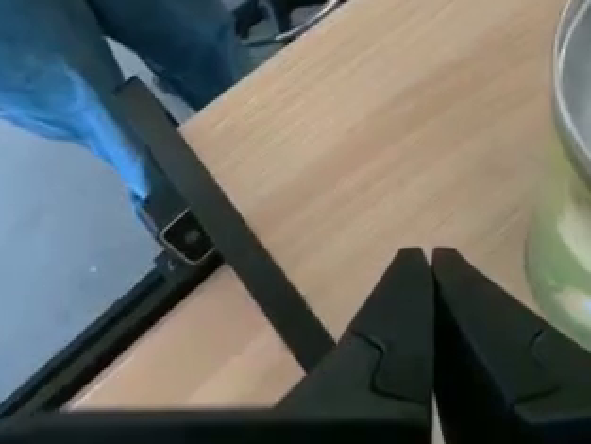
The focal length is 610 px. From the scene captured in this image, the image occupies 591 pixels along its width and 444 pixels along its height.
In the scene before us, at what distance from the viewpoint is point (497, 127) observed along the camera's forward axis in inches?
7.95

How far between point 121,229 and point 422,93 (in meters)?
1.261

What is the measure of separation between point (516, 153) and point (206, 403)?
234mm

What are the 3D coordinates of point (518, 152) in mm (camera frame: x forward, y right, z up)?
(196, 74, 23)

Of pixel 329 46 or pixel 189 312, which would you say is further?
pixel 189 312

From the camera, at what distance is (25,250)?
4.791 feet

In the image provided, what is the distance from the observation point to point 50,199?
1.495 m

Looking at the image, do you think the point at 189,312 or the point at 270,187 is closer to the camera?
the point at 270,187

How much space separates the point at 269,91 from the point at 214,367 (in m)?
0.186

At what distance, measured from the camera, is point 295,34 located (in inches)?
51.85

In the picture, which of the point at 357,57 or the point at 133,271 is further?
the point at 133,271

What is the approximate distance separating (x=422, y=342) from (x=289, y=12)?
4.563ft

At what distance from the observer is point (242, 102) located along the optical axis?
236mm

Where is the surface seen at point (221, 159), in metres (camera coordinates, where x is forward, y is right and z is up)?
(0.228, -0.026, 0.023)

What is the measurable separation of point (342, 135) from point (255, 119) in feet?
0.114

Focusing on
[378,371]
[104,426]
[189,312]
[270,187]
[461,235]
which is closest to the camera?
[104,426]

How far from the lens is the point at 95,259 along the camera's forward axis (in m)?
1.394

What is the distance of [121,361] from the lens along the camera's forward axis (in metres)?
0.381

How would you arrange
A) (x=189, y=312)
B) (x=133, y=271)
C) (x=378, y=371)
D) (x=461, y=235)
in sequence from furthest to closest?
1. (x=133, y=271)
2. (x=189, y=312)
3. (x=461, y=235)
4. (x=378, y=371)

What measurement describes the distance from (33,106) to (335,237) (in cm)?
73.0

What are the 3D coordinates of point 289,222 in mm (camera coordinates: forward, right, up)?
(210, -1, 0)

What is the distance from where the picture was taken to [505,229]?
18.8 cm

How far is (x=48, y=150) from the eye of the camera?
1.555 m
